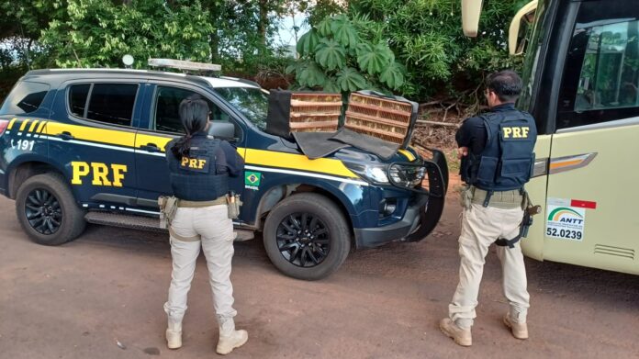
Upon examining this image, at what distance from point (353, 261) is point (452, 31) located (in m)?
6.42

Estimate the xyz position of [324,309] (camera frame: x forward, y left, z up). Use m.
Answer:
(4.16, -0.04, -1.05)

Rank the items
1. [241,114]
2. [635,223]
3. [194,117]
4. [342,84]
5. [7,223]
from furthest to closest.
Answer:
[342,84] → [7,223] → [241,114] → [635,223] → [194,117]

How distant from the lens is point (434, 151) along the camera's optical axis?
5000 millimetres

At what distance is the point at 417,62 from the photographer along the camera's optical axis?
9.90 meters

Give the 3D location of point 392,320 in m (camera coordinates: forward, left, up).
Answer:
(4.00, -0.56, -1.09)

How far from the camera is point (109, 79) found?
5.23 m

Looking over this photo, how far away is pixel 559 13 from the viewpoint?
4.00m

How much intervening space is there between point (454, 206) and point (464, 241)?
3886mm

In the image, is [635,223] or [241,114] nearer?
[635,223]

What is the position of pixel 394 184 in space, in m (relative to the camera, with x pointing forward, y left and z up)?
(4.49, -0.65, -0.04)

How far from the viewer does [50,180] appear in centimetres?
531

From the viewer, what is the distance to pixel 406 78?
10219 mm

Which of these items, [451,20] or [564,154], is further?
[451,20]

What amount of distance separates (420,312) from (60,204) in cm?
375

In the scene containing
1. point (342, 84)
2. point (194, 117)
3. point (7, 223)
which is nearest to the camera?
point (194, 117)

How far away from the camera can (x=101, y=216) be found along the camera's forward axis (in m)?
5.23

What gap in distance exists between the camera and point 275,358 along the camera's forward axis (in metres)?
3.46

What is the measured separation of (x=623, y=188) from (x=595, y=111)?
2.00 ft

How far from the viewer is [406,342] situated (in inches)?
145

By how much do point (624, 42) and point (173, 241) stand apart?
355 centimetres

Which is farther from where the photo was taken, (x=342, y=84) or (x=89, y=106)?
(x=342, y=84)

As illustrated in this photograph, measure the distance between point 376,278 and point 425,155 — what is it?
3.64 meters
